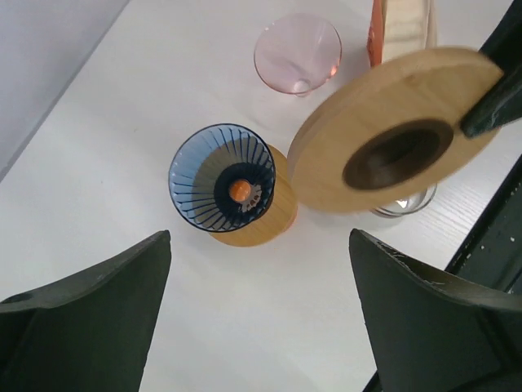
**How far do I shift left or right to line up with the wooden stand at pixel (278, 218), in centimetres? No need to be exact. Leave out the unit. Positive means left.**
-2

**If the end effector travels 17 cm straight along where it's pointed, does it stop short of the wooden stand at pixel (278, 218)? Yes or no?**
No.

